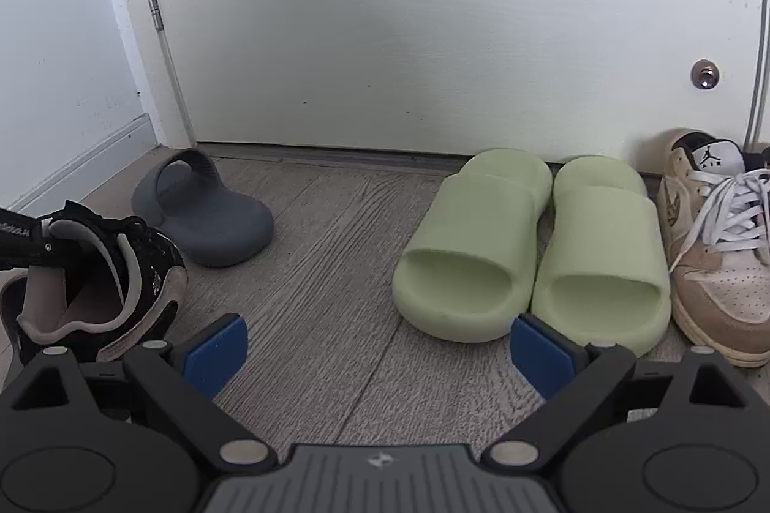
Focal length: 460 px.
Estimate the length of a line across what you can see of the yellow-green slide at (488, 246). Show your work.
Physical span ≈ 10.0 cm
Edge pixels: (415, 232), (536, 255)
Span in pixels = √((536 − 415)² + (255 − 232)²) = 123 px
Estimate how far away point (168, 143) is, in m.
0.754
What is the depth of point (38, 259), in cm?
17.3
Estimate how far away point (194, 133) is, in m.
0.718
